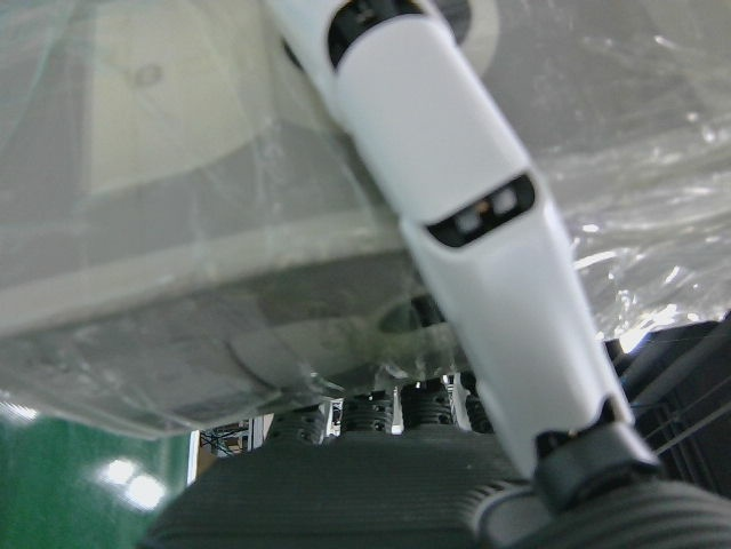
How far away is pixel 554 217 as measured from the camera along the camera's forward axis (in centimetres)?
7.8

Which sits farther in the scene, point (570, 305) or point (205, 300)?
point (205, 300)

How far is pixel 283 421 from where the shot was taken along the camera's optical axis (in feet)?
0.451

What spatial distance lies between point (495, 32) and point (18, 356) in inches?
4.54

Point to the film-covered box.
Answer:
[207,207]

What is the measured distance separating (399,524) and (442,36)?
71 mm

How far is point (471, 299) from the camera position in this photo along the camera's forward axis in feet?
0.254

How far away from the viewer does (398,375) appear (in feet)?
0.425

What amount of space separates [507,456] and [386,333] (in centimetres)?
3.5

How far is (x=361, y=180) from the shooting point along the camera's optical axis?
0.097m

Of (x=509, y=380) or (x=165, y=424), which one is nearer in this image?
(x=509, y=380)

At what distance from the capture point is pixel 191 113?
0.111 meters

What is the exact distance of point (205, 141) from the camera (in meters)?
0.108

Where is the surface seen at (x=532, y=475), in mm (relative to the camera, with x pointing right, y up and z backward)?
(25, -30, -80)

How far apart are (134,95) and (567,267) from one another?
9.8 centimetres

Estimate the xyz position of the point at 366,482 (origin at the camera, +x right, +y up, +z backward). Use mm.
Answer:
(0, -33, -85)

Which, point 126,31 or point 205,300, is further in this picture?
point 126,31

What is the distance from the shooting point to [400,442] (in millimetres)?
97
